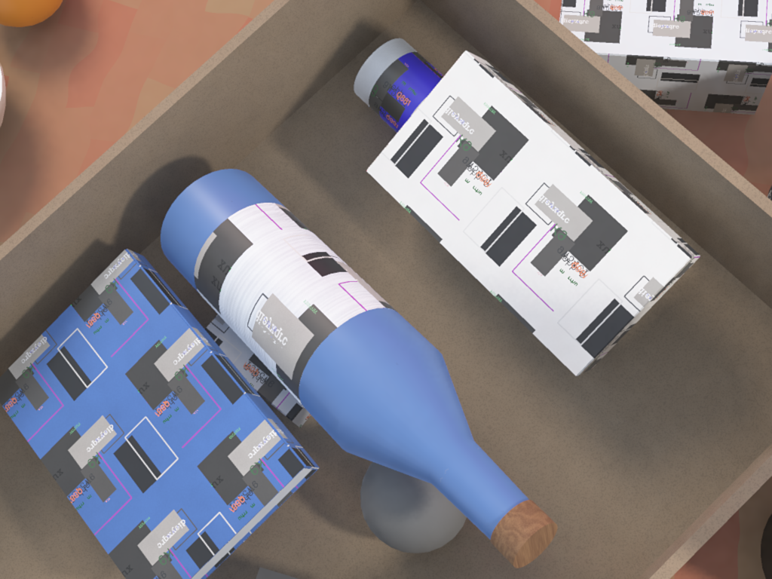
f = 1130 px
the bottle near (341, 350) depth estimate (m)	0.60
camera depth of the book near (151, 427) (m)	0.67
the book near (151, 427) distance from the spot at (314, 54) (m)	0.27
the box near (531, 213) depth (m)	0.67
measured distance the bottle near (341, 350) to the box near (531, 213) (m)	0.15
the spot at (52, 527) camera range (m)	0.74
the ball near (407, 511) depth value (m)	0.65
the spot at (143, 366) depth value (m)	0.68
